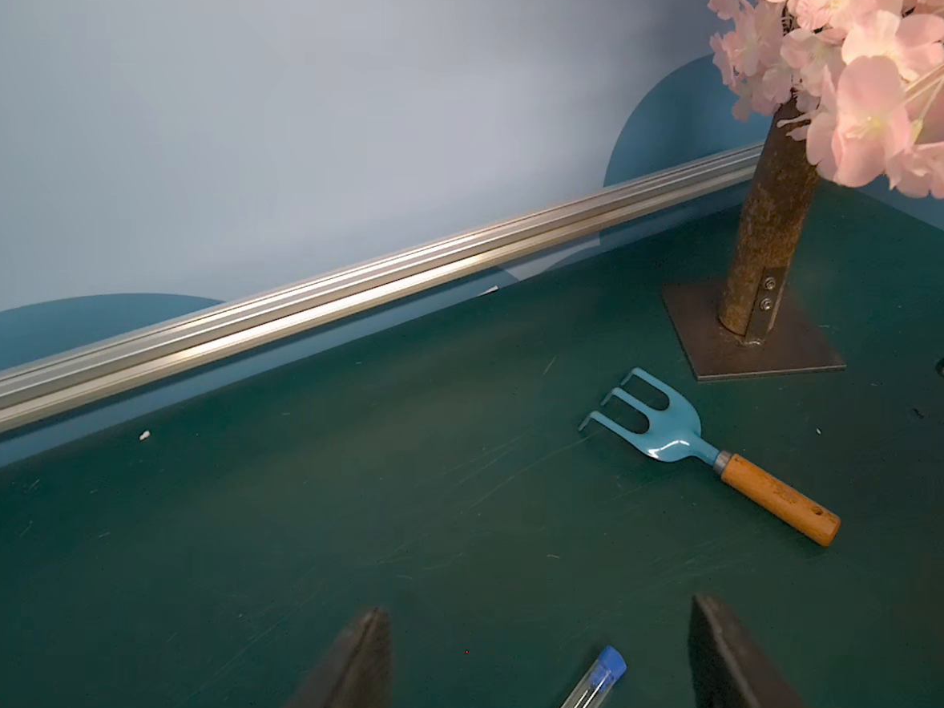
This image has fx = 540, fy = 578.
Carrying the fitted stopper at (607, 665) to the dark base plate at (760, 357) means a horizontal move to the right in the frame.
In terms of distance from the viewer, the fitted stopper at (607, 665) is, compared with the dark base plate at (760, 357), closer.
